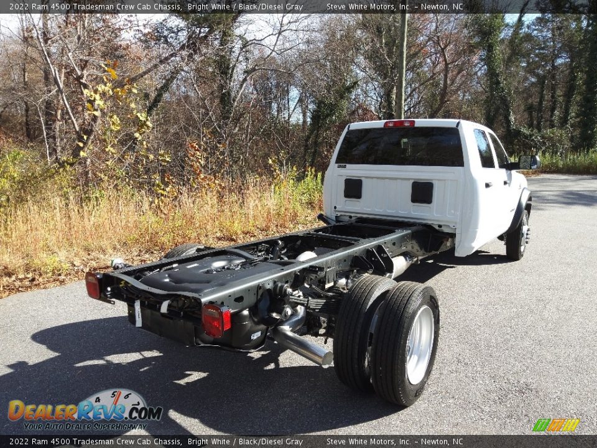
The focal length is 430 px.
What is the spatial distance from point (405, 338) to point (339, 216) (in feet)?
10.4

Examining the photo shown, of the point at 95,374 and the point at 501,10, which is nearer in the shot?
the point at 95,374

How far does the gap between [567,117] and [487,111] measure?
279 inches

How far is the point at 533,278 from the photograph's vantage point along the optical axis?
19.3ft

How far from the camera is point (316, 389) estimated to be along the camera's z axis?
3229mm

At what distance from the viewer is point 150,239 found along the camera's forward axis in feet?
23.2

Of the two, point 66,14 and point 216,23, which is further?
point 216,23

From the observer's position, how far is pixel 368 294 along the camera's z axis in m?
3.02

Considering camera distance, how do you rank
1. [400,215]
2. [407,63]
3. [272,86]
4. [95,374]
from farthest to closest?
[407,63]
[272,86]
[400,215]
[95,374]

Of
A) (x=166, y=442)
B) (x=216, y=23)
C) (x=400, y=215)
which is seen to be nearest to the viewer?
(x=166, y=442)

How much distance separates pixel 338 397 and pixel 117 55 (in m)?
10.8

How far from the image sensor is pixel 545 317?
452cm

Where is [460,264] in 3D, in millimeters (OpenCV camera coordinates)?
(2479, 614, 6641)

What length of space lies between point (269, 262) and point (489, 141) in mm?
3815

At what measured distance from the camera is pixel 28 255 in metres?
6.04

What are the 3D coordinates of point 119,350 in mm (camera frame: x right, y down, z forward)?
(-1575, 1111, 3811)

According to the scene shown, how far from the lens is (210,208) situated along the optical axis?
801cm

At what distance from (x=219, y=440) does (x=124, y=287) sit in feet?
4.20

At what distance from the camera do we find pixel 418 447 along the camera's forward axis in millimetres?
2611

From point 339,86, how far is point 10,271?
14.5m

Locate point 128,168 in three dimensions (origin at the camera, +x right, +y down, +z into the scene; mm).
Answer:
(-3476, -1125, 8867)

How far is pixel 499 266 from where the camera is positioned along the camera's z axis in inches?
255

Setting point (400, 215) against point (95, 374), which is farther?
point (400, 215)
